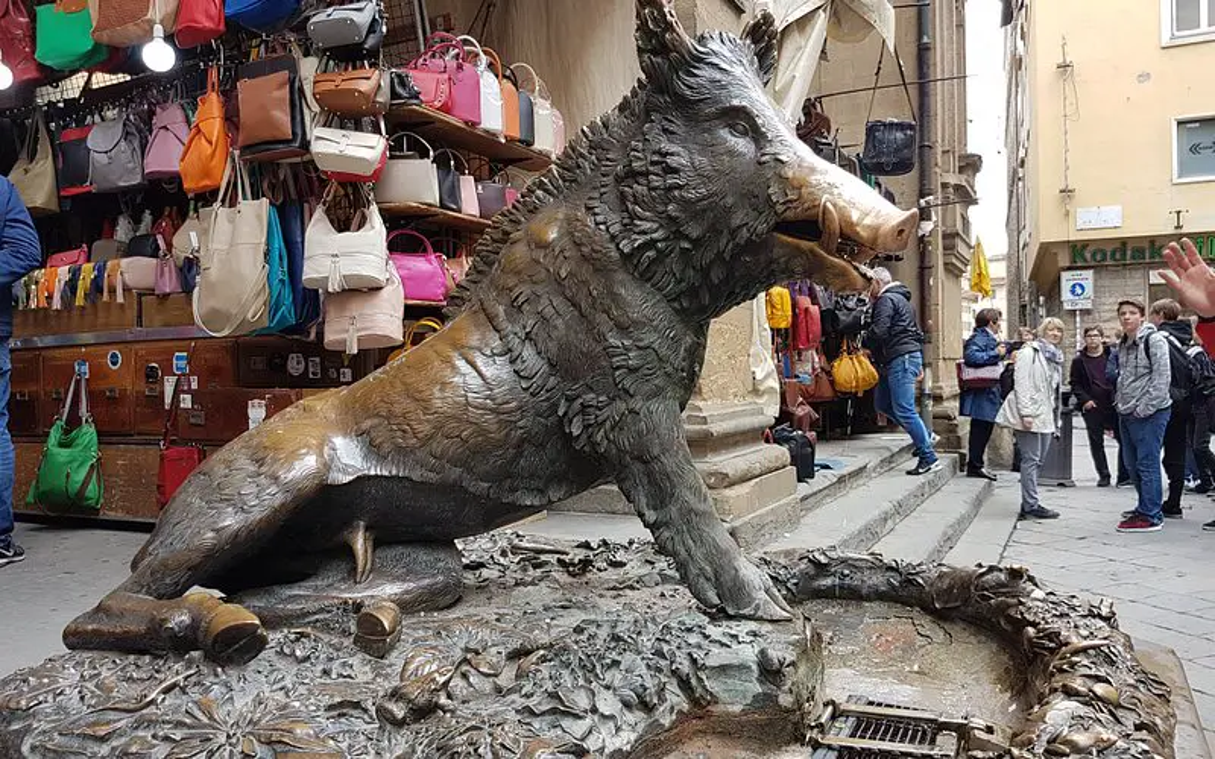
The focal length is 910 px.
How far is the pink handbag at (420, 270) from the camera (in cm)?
394.9
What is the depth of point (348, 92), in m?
3.52
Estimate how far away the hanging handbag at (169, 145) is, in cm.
432.0
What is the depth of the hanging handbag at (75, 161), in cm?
475.0
